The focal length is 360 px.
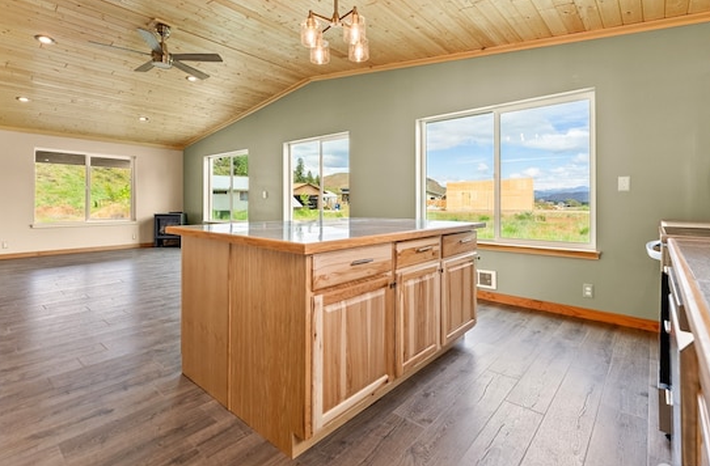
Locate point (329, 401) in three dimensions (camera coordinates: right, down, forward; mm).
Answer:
(-114, 713, 1569)

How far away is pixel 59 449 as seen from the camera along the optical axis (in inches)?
59.4

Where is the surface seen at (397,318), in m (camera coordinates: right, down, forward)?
(0.21, 0.44, 1.92)

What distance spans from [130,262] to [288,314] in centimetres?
573

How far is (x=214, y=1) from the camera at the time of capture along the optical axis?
3.20 metres

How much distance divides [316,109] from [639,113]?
3.87 metres

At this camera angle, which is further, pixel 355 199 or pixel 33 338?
pixel 355 199

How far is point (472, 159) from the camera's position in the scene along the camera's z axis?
419 centimetres

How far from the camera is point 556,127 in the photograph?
3.66 m

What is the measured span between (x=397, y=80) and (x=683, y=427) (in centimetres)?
434

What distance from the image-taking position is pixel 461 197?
168 inches

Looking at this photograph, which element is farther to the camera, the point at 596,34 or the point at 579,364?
the point at 596,34

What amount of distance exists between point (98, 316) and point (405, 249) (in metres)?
2.99

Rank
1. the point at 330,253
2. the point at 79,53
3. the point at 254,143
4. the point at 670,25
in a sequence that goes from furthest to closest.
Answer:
the point at 254,143, the point at 79,53, the point at 670,25, the point at 330,253

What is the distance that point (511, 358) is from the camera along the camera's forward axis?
8.47 ft

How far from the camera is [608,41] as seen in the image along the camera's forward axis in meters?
3.25

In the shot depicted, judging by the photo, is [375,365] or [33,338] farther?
[33,338]

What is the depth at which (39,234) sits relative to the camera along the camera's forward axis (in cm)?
645

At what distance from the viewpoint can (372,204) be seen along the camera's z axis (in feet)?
16.0

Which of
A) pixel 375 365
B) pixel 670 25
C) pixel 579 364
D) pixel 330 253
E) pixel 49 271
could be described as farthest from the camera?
pixel 49 271

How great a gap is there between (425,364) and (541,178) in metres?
2.43

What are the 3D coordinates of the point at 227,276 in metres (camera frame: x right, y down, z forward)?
(-0.64, 0.22, 1.78)

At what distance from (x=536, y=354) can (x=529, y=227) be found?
62.4 inches
